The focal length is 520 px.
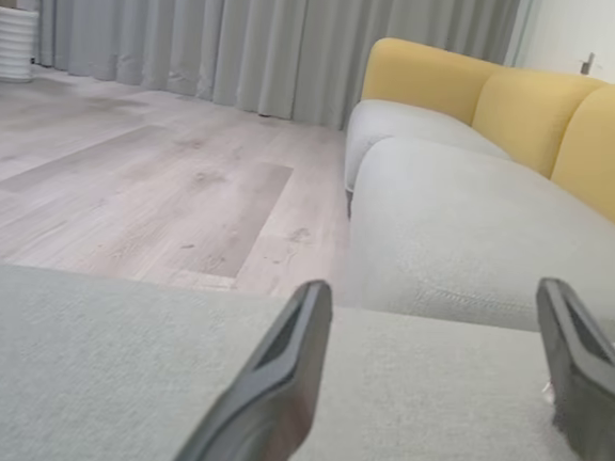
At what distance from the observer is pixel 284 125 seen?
3.411m

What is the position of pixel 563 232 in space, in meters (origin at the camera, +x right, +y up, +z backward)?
(0.419, -0.001, -0.804)

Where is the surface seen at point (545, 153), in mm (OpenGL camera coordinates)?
(796, 268, -1665)

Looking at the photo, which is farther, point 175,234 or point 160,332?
point 175,234

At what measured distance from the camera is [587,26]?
2.215m

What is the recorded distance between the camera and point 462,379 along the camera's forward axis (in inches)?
13.61

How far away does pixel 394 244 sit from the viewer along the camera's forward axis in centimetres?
75.3

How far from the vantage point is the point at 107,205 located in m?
1.621

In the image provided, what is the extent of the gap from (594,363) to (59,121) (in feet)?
8.676

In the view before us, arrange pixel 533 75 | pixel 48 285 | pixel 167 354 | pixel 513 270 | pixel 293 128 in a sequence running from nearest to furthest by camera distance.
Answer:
pixel 167 354 < pixel 48 285 < pixel 513 270 < pixel 533 75 < pixel 293 128

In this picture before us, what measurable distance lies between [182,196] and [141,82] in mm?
2192

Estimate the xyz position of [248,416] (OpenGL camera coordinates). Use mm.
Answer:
(-8, -26, -75)

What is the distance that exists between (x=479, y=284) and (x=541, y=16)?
285.0cm

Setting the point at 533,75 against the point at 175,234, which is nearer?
the point at 175,234

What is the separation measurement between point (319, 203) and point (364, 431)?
5.654 feet

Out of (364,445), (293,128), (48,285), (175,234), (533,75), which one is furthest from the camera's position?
(293,128)

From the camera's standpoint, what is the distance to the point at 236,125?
3100mm

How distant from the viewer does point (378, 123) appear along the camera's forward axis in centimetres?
190.4

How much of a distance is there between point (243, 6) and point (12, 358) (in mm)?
3529

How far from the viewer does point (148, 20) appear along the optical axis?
3596 mm

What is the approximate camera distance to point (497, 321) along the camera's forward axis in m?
0.606

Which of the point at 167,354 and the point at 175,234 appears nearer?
the point at 167,354

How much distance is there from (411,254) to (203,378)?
432mm
